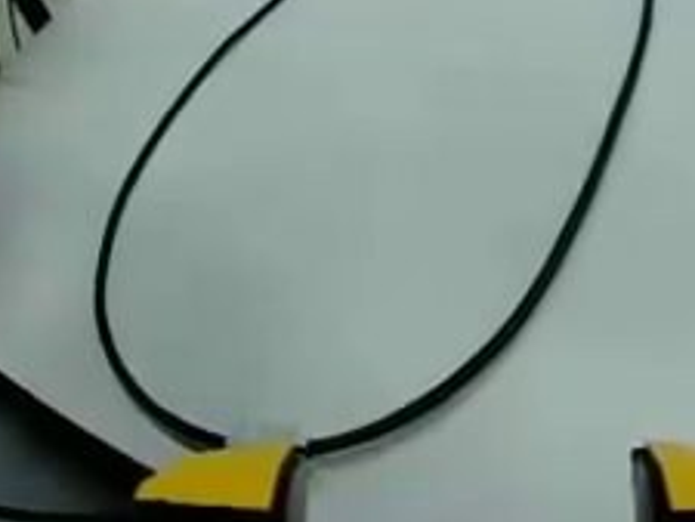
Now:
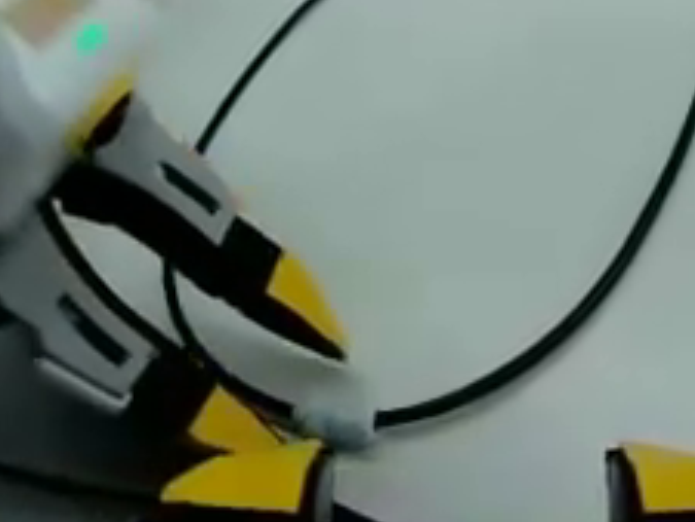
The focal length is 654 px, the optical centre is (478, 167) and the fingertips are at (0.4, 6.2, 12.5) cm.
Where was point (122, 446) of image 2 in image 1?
[69, 475]
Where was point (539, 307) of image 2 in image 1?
[462, 333]
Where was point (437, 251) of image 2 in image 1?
[359, 282]
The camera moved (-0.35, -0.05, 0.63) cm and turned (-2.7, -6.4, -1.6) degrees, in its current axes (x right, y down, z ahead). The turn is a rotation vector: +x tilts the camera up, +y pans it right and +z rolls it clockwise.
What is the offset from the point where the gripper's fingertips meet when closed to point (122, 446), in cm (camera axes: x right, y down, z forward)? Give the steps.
Same point in image 1: (69, 475)
Lens distortion: too large to triangulate
Depth by eye ≈ 23.9 cm
Right of the camera ≈ -15.8 cm
Down from the camera ≈ 12.3 cm
Offset = (right, down, depth) − fingertips = (-15.8, 12.3, 23.9) − (0.4, 6.2, 12.5) = (-16.2, 6.1, 11.4) cm
Between the fingers? no
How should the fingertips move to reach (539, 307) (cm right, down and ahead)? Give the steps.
Same point in image 1: (462, 333)
Lens distortion: small
Without the rotation = (462, 333) rotated by (2.7, 6.4, 1.6) degrees = (531, 302)
Disparity in x = 531 − 539 = -8 px, too small to triangulate
Depth by eye ≈ 25.3 cm
Right of the camera = (x − centre x) × depth / focal length = (539 − 478) × 25.3 / 654 = 2.4 cm
Down from the camera = (y − centre y) × depth / focal length = (307 − 167) × 25.3 / 654 = 5.4 cm
Offset = (right, down, depth) − fingertips = (2.4, 5.4, 25.3) − (0.4, 6.2, 12.5) = (2.0, -0.8, 12.8) cm
Between the fingers? no
